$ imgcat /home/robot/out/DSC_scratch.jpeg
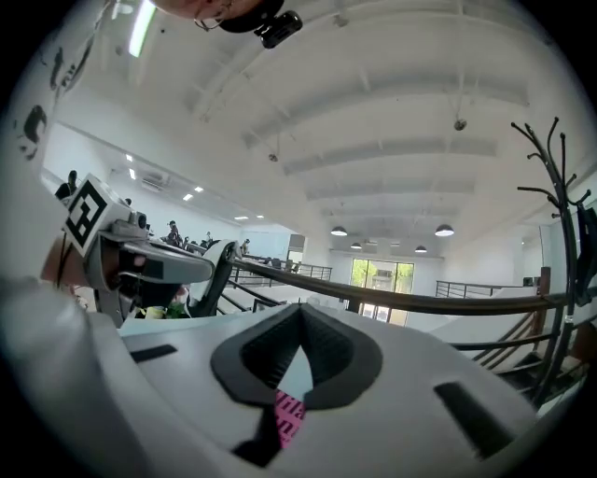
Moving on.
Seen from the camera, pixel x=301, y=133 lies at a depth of 2.77 m.
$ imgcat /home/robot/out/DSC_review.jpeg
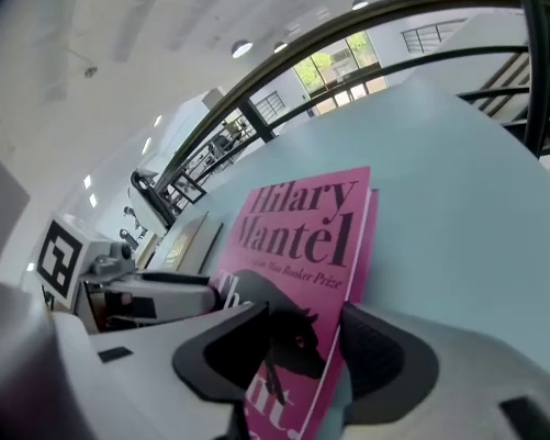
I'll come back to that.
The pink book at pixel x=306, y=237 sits 0.13 m from the camera.
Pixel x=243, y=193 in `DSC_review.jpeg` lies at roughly 0.45 m from the camera.
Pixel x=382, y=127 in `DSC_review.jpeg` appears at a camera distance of 0.25 m.
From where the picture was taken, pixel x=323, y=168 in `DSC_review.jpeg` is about 0.29 m away.
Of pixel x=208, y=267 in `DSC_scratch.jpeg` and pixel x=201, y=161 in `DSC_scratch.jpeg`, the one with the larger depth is pixel x=201, y=161 in `DSC_scratch.jpeg`.
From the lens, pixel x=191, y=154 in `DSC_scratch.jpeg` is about 2.15 m away.
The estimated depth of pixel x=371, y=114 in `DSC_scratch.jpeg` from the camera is 1.96 m.
